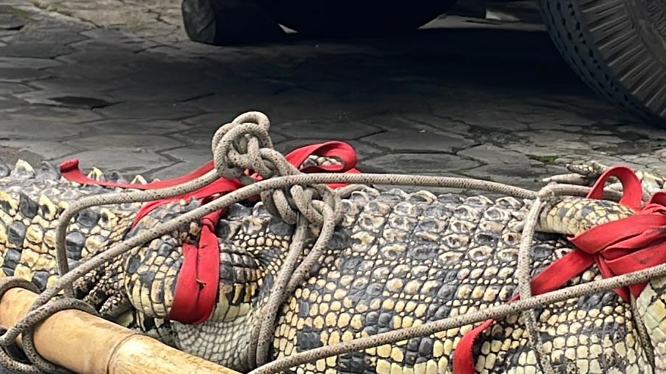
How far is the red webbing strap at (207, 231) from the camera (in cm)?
320.3
